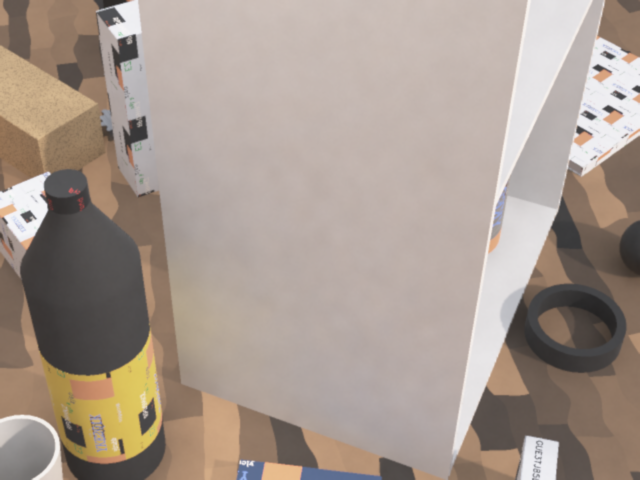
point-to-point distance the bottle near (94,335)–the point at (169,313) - 28.5 cm
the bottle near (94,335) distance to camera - 81.7 cm
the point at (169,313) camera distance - 110.2 cm
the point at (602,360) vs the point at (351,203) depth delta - 25.4 cm
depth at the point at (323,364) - 93.2 cm
